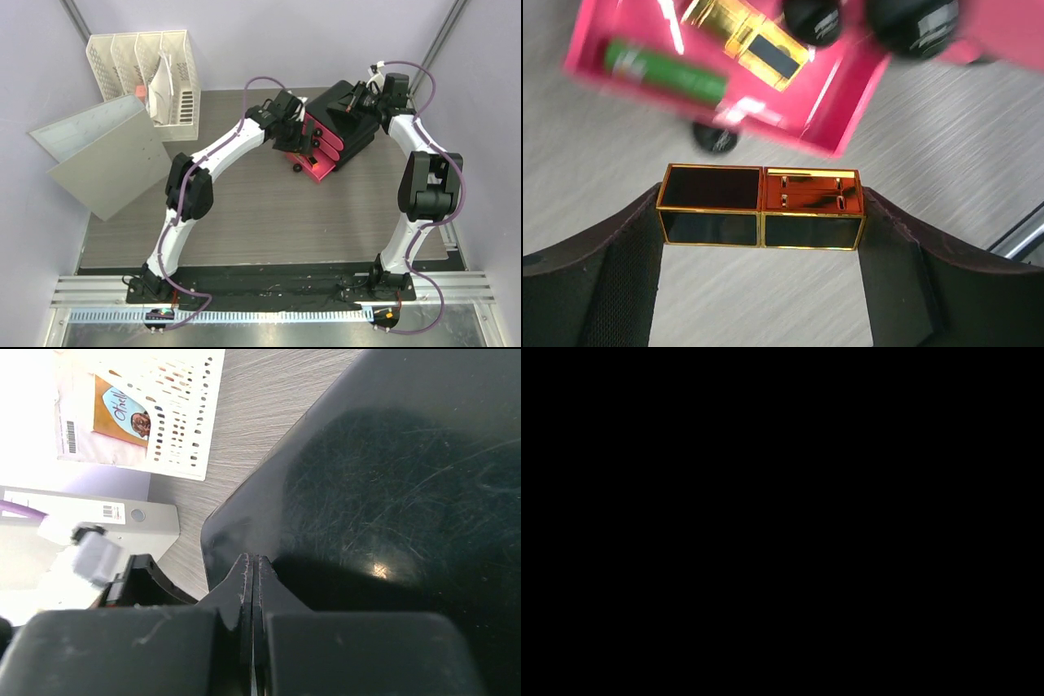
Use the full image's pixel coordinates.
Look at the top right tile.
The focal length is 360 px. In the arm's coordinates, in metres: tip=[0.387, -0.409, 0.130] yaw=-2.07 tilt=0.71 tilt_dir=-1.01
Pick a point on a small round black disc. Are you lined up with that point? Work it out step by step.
Small round black disc: at (715, 137)
Where the gripper would land if lowered vertically: (766, 189)
Error right in the picture ≈ -0.002 m
Error up in the picture ≈ 0.007 m
Picture right, in the arm's axes = (cos(yaw), sin(yaw)) = (cos(-2.07), sin(-2.07)) = (-0.479, -0.878)
Picture up, in the arm's axes = (-sin(yaw), cos(yaw)) = (0.878, -0.479)
Move = error right × picture right + error up × picture up = -0.002 × (-0.479, -0.878) + 0.007 × (0.878, -0.479) = (0.007, -0.002) m
New position = tip + move = (0.387, -0.409) + (0.007, -0.002) = (0.394, -0.411) m
Distance to move = √(0.007² + (-0.002)²) = 0.007 m
Lined up (within 0.02 m)? 0.007 < 0.02, so yes
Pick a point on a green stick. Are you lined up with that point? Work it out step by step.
Green stick: at (666, 76)
Where the gripper would land if lowered vertically: (766, 189)
Error right in the picture ≈ -0.026 m
Error up in the picture ≈ 0.041 m
Picture right, in the arm's axes = (cos(yaw), sin(yaw)) = (cos(-2.07), sin(-2.07)) = (-0.479, -0.878)
Picture up, in the arm's axes = (-sin(yaw), cos(yaw)) = (0.878, -0.479)
Move = error right × picture right + error up × picture up = -0.026 × (-0.479, -0.878) + 0.041 × (0.878, -0.479) = (0.048, 0.003) m
New position = tip + move = (0.387, -0.409) + (0.048, 0.003) = (0.435, -0.406) m
Distance to move = √(0.048² + 0.003²) = 0.048 m
Lined up (within 0.02 m)? 0.048 ≥ 0.02, so no
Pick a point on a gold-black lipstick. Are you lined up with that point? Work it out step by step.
Gold-black lipstick: at (760, 208)
Where the gripper would land if lowered vertically: (766, 189)
Error right in the picture ≈ -0.011 m
Error up in the picture ≈ 0.004 m
Picture right, in the arm's axes = (cos(yaw), sin(yaw)) = (cos(-2.07), sin(-2.07)) = (-0.479, -0.878)
Picture up, in the arm's axes = (-sin(yaw), cos(yaw)) = (0.878, -0.479)
Move = error right × picture right + error up × picture up = -0.011 × (-0.479, -0.878) + 0.004 × (0.878, -0.479) = (0.009, 0.008) m
New position = tip + move = (0.387, -0.409) + (0.009, 0.008) = (0.396, -0.401) m
Distance to move = √(0.009² + 0.008²) = 0.012 m
Lined up (within 0.02 m)? 0.012 < 0.02, so yes
